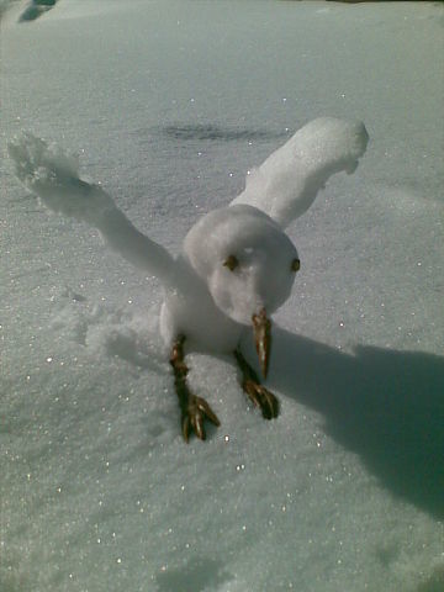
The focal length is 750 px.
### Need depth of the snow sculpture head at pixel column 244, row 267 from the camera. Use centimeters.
56.8 cm.

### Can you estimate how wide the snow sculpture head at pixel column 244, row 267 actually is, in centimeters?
7.3 cm.

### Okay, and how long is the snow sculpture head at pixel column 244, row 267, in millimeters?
130 mm.

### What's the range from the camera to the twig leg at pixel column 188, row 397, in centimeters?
60.3 cm.

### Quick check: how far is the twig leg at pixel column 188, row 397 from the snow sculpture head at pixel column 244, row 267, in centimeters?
11.8 cm.

